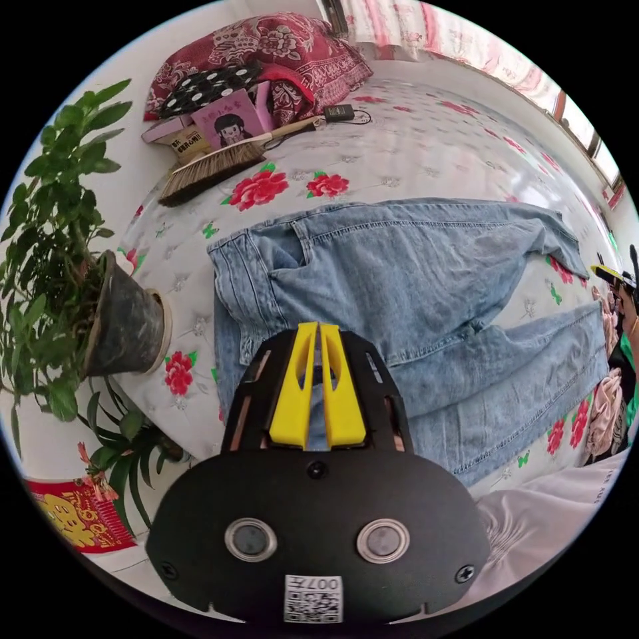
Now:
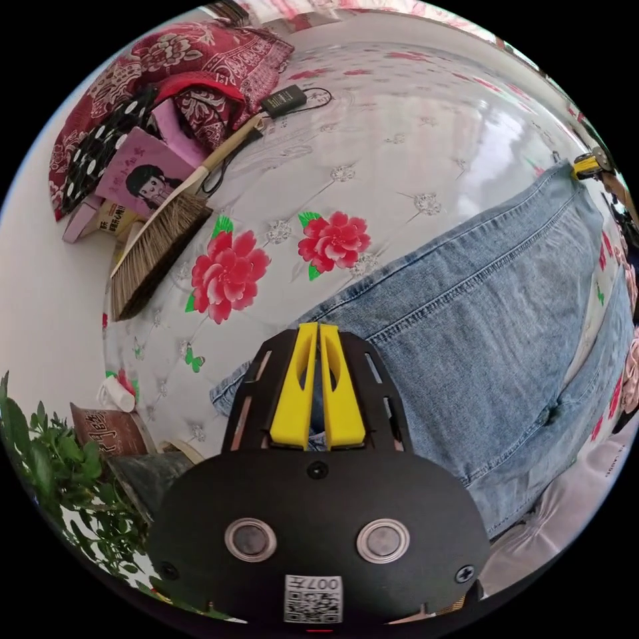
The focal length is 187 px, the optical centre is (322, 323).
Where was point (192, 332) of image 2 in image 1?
[219, 215]
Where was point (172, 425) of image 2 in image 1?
[159, 282]
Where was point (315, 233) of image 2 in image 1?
[319, 180]
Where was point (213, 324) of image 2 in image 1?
[237, 211]
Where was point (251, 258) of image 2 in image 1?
[278, 184]
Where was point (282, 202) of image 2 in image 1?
[309, 164]
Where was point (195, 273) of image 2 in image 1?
[238, 186]
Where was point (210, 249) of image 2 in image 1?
[255, 176]
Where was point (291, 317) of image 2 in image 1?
[288, 212]
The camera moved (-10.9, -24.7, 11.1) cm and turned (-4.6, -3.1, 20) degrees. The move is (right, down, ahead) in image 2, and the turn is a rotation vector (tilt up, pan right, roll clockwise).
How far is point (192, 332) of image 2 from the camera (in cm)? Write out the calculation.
Same point in image 1: (219, 215)
Lens distortion: too large to triangulate
Depth by eye ≈ 32.3 cm
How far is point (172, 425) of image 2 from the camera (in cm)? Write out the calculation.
Same point in image 1: (159, 282)
Lens distortion: too large to triangulate
Depth by eye ≈ 34.1 cm
